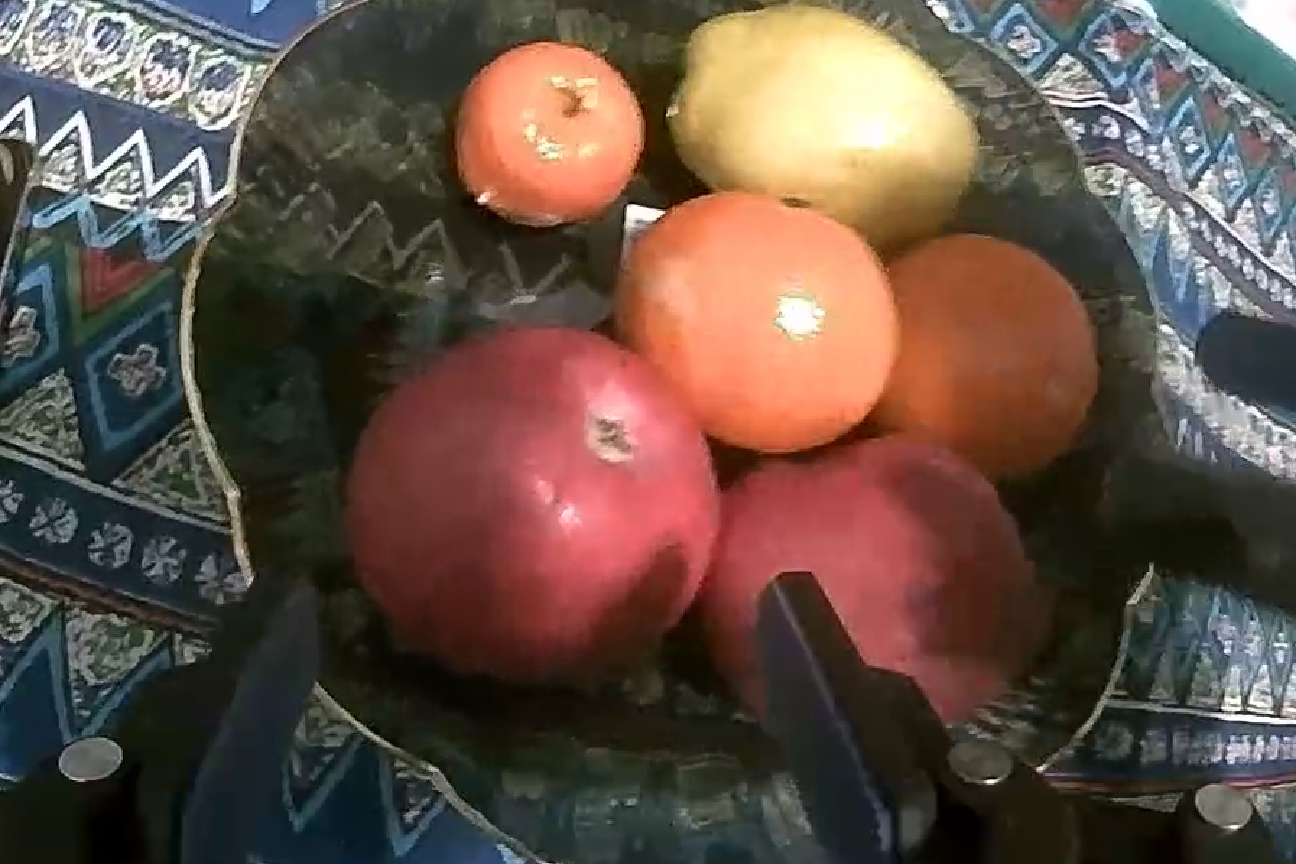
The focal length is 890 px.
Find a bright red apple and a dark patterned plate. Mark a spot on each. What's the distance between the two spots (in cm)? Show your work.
Bright red apple: at (530, 503), depth ≈ 14.6 cm
Dark patterned plate: at (307, 192), depth ≈ 22.8 cm
Difference across the image ≈ 9.0 cm
Depth difference = 22.8 - 14.6 = 8.2 cm
Distance = √(difference across the image² + depth difference²) = √(9.0² + 8.2²) = 12.2 cm
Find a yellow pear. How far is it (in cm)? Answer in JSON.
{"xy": [827, 120], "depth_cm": 19.6}
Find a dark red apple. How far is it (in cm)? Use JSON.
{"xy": [870, 554], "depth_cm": 15.6}
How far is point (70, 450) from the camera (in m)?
0.189
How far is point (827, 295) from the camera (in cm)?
17.8
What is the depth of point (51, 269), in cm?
20.5
